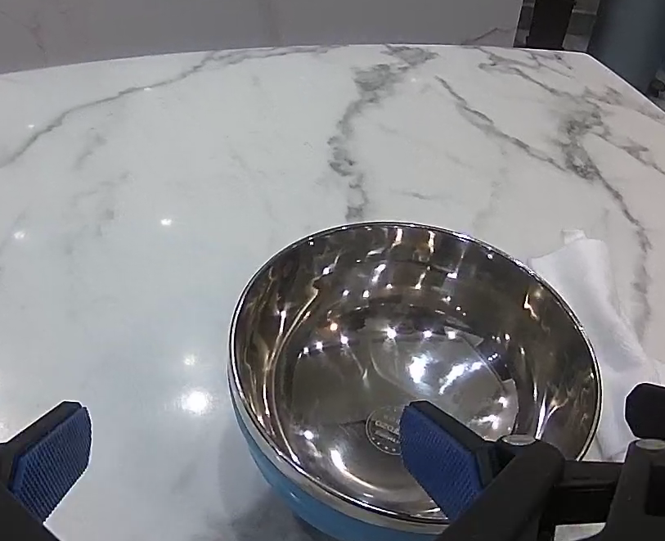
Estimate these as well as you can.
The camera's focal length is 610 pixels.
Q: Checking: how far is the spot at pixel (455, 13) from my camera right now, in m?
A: Approximately 1.434 m.
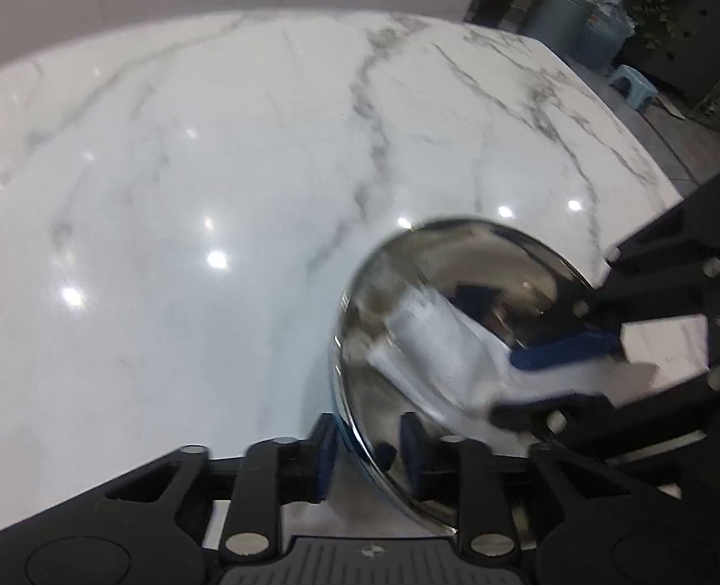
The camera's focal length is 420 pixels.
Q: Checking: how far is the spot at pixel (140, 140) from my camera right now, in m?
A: Approximately 0.226 m.
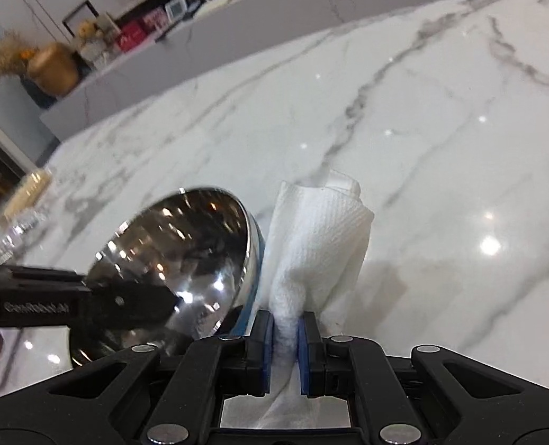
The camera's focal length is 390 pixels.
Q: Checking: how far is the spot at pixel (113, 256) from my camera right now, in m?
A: Approximately 0.247 m.
